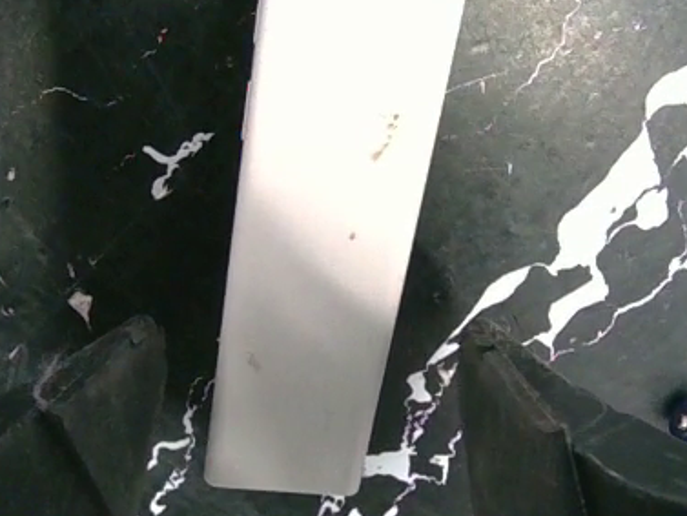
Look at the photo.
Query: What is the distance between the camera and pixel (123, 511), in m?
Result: 0.12 m
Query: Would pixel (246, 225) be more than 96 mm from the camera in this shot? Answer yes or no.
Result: yes
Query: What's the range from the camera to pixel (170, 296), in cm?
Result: 15 cm
